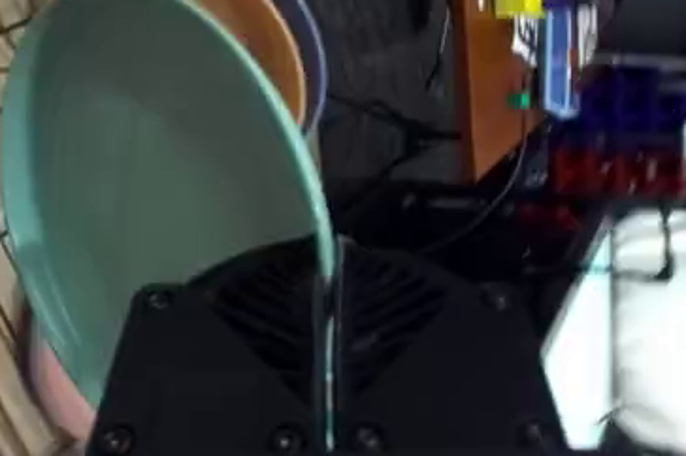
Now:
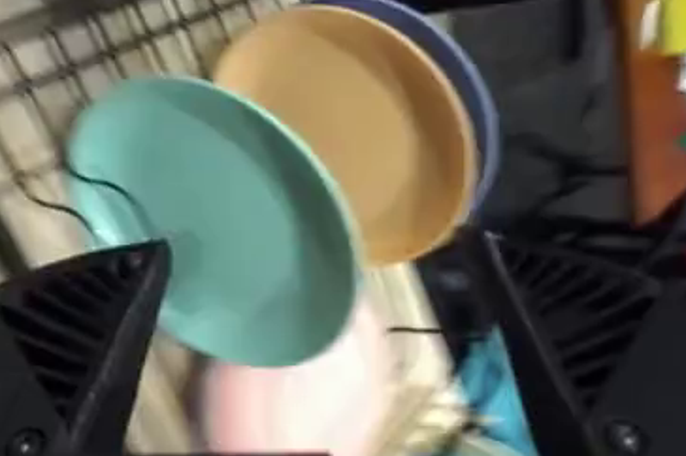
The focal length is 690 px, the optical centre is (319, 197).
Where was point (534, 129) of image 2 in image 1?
[382, 96]
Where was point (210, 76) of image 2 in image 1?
[39, 8]
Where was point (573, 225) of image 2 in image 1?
[417, 187]
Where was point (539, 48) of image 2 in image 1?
[386, 15]
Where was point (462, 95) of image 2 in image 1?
[296, 34]
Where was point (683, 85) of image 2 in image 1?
[515, 48]
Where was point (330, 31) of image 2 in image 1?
out of view
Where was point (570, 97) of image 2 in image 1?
[415, 63]
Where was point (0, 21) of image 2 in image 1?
out of view
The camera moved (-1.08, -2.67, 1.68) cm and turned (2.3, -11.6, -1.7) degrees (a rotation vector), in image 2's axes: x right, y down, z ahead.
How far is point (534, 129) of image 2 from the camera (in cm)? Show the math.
In image 1: (382, 96)
Lens distortion: small
With the camera's turn undone = (382, 96) rotated by (-2.3, 11.6, 1.7) degrees = (530, 125)
Parallax in x = 530 - 534 = -4 px, too small to triangulate
Depth by eye ≈ 291.7 cm
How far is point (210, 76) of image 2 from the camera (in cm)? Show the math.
In image 1: (39, 8)
Lens distortion: small
With the camera's turn undone = (39, 8) rotated by (-2.3, 11.6, 1.7) degrees = (198, 42)
Parallax in y = 42 - 76 = -34 px
Pixels from centre = 42 - 197 = -155 px
Depth = (focal length × move down - pixels from centre × move ahead) / parallax = (690 × (-2.67) - (-155) × 1.68) / (-34) = (-1842.3 - (-260.4)) / (-34) = -1581.9 / (-34) = 46.5 cm
